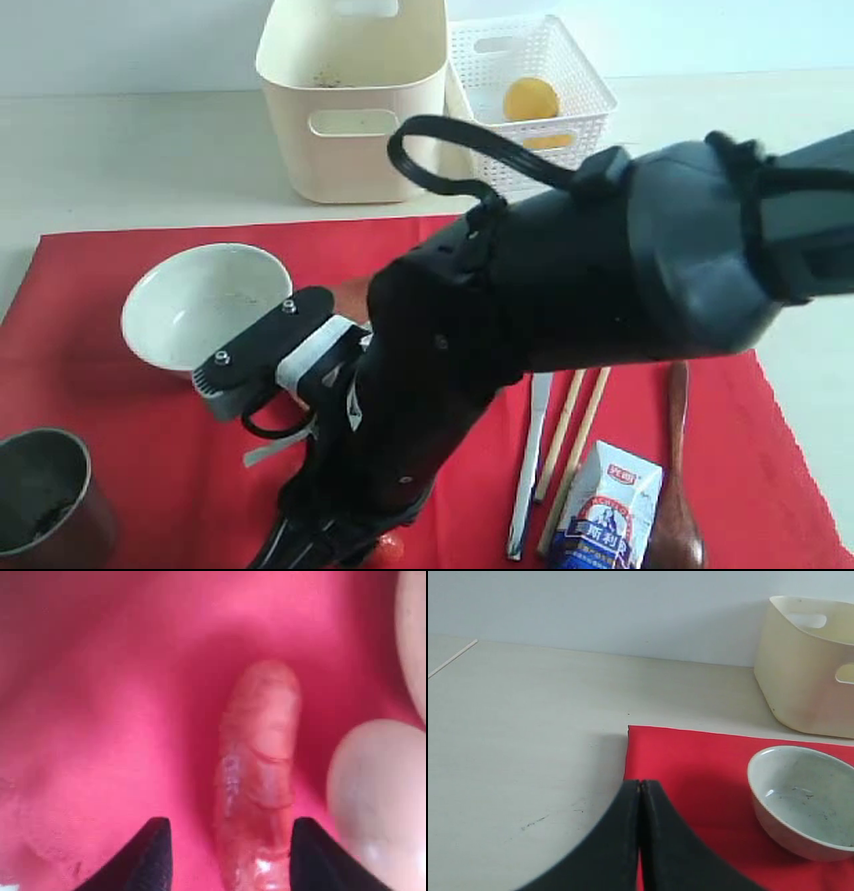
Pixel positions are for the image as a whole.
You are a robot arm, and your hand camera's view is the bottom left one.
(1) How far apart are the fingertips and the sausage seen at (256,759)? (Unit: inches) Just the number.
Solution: 1.2
